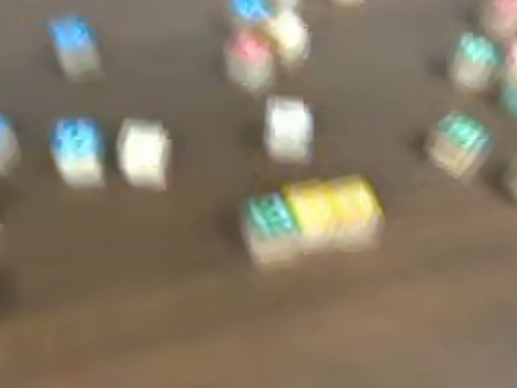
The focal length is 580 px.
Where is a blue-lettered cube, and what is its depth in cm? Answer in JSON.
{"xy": [76, 134], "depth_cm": 43.7}
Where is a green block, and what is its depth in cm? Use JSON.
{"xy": [269, 212], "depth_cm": 40.4}
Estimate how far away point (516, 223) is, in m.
0.447
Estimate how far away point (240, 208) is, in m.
0.442
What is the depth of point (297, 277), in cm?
40.8
